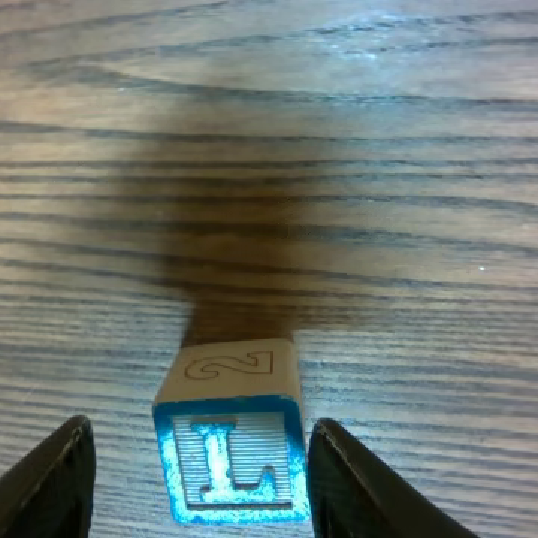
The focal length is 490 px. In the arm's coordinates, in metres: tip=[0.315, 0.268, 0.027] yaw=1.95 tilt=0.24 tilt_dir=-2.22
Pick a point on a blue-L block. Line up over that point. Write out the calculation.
Blue-L block: pixel (227, 446)
Spot straight below the gripper: (199, 439)
Error right in the picture ≈ 0.005 m
Error up in the picture ≈ -0.001 m
Picture right, in the arm's axes = (cos(yaw), sin(yaw)) = (cos(1.95), sin(1.95)) = (-0.370, 0.929)
Picture up, in the arm's axes = (-sin(yaw), cos(yaw)) = (-0.929, -0.370)
Move = error right * picture right + error up * picture up = 0.005 * (-0.370, 0.929) + (-0.001) * (-0.929, -0.370) = (-0.001, 0.005) m
New position = tip + move = (0.315, 0.268) + (-0.001, 0.005) = (0.314, 0.273) m
Length of the move = sqrt((-0.001)^2 + 0.005^2) = 0.005 m
Lined up before moving (within 0.02 m)? 0.005 < 0.02, so yes
